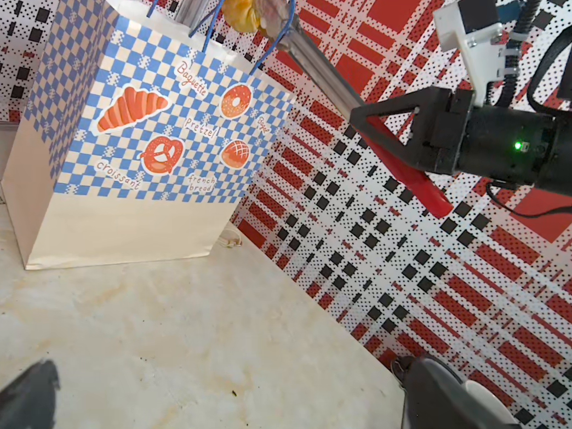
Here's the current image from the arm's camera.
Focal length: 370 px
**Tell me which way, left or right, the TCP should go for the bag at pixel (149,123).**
left

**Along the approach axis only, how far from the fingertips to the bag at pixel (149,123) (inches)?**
12.3

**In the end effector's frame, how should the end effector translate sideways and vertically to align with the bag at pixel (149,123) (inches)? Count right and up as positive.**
(-3.2, -1.8)

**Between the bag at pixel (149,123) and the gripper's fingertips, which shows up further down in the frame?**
the gripper's fingertips

